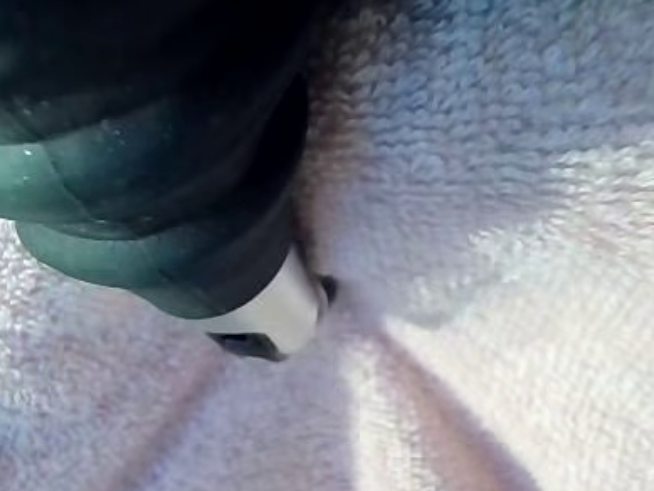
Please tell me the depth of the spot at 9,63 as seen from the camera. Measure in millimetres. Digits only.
46

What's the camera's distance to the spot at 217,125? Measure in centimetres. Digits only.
6.4

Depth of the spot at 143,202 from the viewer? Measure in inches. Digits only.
2.5

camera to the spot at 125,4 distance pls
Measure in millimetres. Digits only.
50

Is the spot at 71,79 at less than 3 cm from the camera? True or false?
false

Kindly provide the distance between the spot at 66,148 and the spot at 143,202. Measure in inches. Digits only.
0.4

